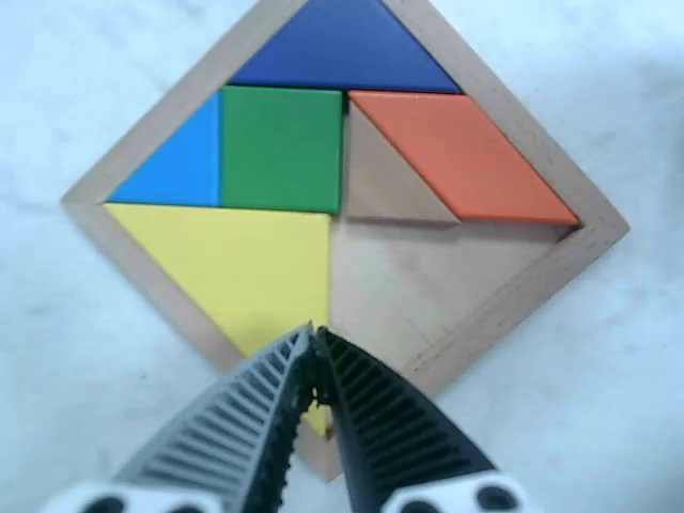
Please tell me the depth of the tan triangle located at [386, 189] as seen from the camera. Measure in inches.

5.6 in.

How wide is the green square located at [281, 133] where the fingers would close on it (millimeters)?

35 mm.

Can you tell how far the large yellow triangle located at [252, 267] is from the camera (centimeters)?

14.5 cm.

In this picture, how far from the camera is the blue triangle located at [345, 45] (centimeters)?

13.8 cm.

